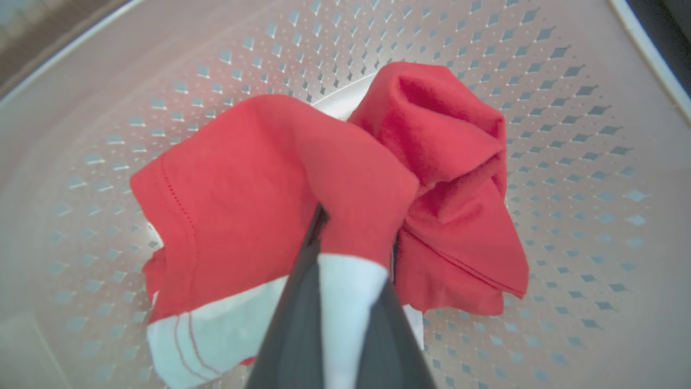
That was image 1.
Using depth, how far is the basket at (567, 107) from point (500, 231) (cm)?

About 8.1 cm.

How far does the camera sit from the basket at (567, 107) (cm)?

The camera is 14.3 cm from the basket at (567, 107).

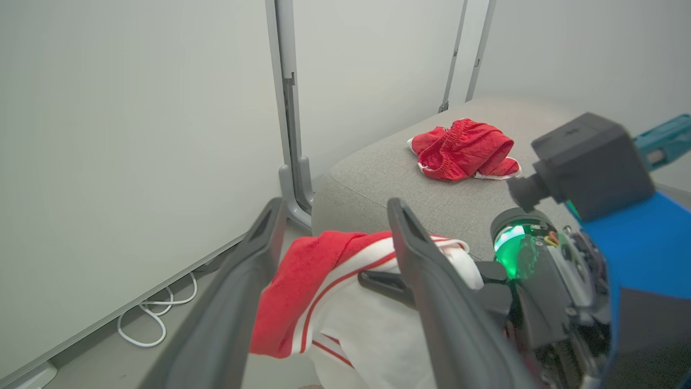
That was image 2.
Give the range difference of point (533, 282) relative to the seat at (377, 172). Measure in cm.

Around -41.6 cm, I think.

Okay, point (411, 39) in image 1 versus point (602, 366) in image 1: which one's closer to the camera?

Point (602, 366) in image 1 is nearer.

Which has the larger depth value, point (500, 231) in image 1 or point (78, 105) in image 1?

That's point (500, 231) in image 1.

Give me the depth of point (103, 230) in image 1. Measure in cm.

Close to 13.2 cm.

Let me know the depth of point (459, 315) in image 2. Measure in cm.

Point (459, 315) in image 2 sits about 5.6 cm away.

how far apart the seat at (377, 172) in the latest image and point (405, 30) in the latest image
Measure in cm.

Roughly 75.9 cm.

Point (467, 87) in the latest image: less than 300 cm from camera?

yes

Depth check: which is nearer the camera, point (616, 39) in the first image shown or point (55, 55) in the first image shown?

Going with point (55, 55) in the first image shown.

